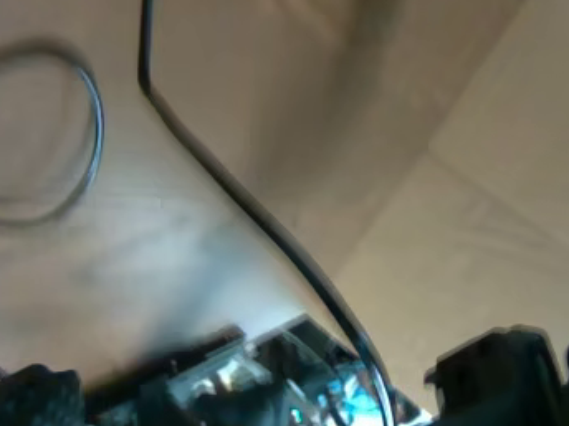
Which is the closer of the two, the surface at (101,141) or the surface at (290,170)? surface at (101,141)
200cm — is the surface at (500,167) closer than that to the camera? yes
Let me know the depth of the surface at (32,73). Report lengths in cm. 26.3
Distance of the surface at (81,273) from the lens in cm? 39.4
